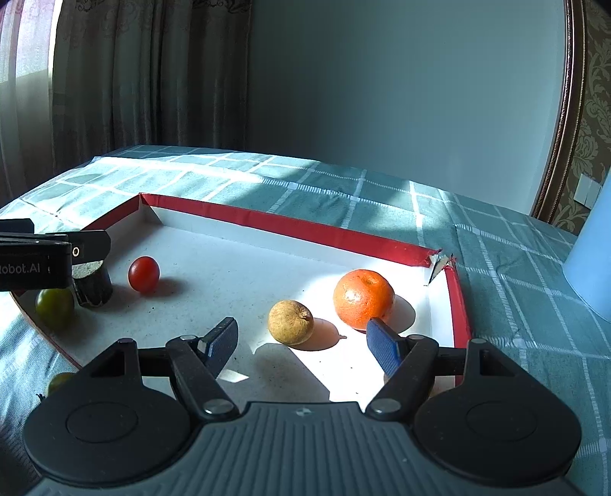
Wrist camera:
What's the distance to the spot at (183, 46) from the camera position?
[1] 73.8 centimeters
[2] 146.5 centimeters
1
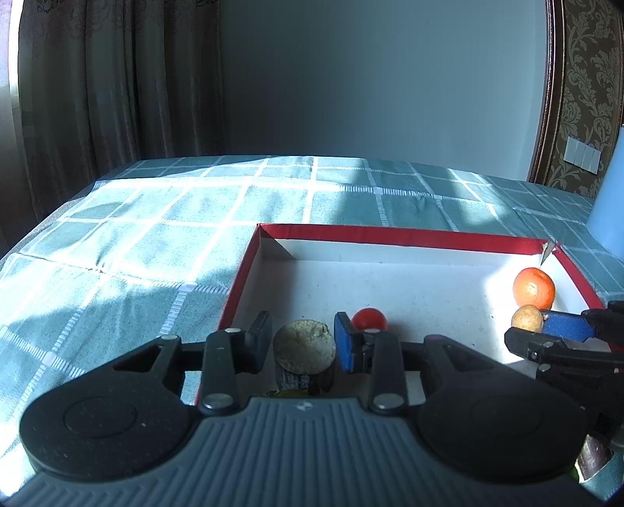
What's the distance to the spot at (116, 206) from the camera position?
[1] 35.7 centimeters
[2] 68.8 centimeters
1
